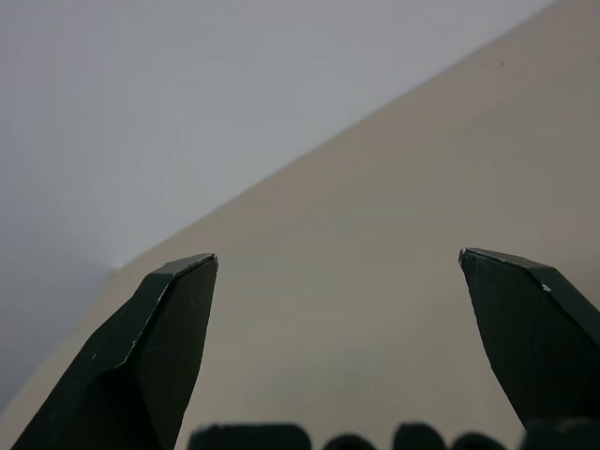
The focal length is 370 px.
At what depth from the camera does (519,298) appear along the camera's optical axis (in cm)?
7.7

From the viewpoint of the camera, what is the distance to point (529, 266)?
7.7 centimetres

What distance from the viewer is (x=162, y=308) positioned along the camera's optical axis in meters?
0.068

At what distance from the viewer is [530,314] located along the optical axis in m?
0.074

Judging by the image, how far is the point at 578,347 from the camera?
0.204ft

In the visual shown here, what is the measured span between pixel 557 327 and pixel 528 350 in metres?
0.010

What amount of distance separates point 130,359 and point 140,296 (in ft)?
0.048

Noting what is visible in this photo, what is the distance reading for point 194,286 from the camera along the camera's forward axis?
0.084 m

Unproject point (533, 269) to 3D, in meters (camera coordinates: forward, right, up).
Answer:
(0.075, 0.049, -0.009)

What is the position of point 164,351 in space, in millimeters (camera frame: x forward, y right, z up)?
(67, -24, -23)

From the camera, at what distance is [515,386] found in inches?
3.07

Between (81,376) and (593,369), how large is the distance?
3.22 inches

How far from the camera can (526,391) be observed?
7.5cm

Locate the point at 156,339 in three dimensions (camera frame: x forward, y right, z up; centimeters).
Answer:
(6.5, -2.4, -2.0)

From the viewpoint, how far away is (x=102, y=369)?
0.057 meters
